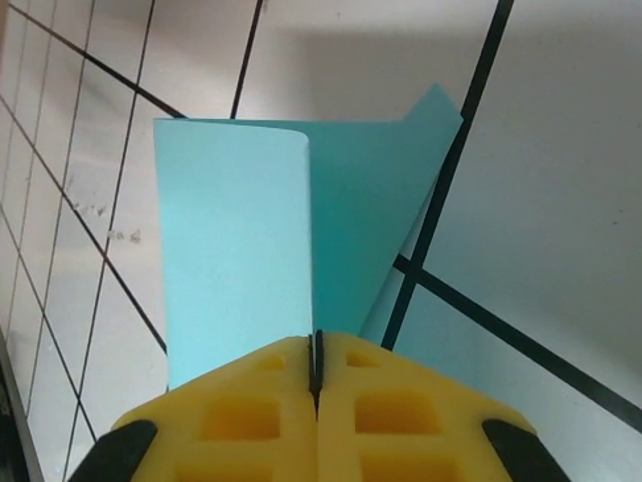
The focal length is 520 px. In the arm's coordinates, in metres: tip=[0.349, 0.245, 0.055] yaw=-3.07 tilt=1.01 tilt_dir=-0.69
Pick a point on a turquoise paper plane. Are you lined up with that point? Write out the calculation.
Turquoise paper plane: pixel (287, 217)
Where the gripper would land if lowered vertically: (459, 338)
Offset right in the image ≈ -0.012 m
Offset up in the image ≈ 0.028 m
Image right, in the arm's axes = (cos(yaw), sin(yaw)) = (cos(-3.07), sin(-3.07)) = (-0.997, -0.072)
Image up, in the arm's axes = (-sin(yaw), cos(yaw)) = (0.072, -0.997)
Move = offset right * image right + offset up * image up = -0.012 * (-0.997, -0.072) + 0.028 * (0.072, -0.997) = (0.014, -0.027) m
New position = tip + move = (0.349, 0.245) + (0.014, -0.027) = (0.363, 0.218) m
Distance to move = sqrt(0.014^2 + (-0.027)^2) = 0.030 m
Lined up (within 0.02 m)? 0.030 >= 0.02, so no
